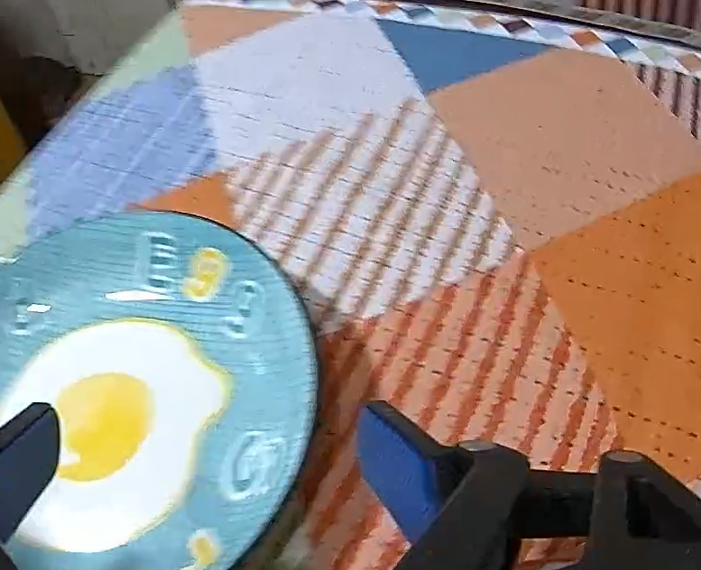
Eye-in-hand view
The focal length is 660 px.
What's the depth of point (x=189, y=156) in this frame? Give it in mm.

374 mm.

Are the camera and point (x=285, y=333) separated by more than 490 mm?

No.

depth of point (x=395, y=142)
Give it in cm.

35.2 cm.

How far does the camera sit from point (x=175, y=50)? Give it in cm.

45.1 cm.

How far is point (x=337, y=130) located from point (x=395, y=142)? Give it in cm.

3.5 cm.

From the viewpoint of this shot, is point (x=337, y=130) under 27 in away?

Yes.

